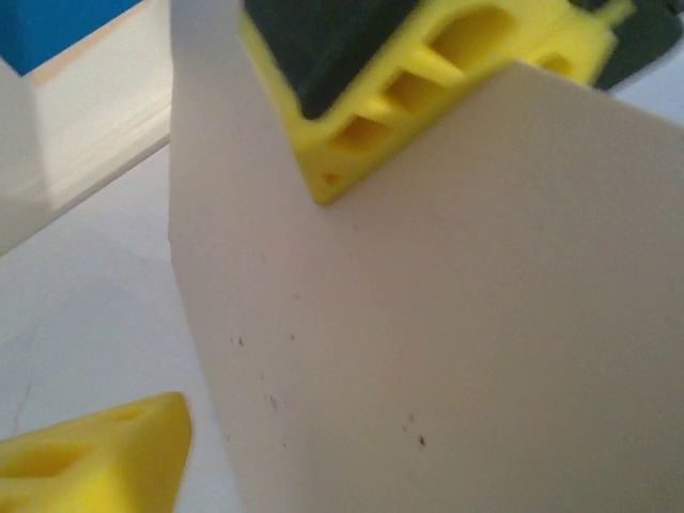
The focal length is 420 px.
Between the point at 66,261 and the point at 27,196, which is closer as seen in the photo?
the point at 66,261

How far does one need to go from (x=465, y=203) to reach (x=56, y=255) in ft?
1.70

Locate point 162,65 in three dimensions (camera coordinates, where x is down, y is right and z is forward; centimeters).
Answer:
(-22.6, -21.3, 49.5)

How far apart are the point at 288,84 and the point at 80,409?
350 millimetres

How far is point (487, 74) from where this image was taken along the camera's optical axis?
0.06 meters

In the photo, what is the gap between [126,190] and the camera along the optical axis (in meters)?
0.49

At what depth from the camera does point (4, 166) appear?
0.47m

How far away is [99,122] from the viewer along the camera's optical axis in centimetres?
49.5

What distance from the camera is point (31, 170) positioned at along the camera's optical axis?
1.605 ft

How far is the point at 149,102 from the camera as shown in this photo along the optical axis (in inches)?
20.03

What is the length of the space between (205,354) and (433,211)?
0.27 m

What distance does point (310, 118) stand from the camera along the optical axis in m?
0.06

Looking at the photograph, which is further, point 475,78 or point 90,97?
point 90,97

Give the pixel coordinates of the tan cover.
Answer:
(449, 321)

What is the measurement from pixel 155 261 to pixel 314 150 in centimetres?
36.7

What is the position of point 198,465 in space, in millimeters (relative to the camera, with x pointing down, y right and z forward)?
(132, -91, 262)

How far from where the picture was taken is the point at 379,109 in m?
0.06

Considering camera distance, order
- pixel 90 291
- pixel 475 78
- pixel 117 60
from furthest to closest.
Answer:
pixel 117 60, pixel 90 291, pixel 475 78
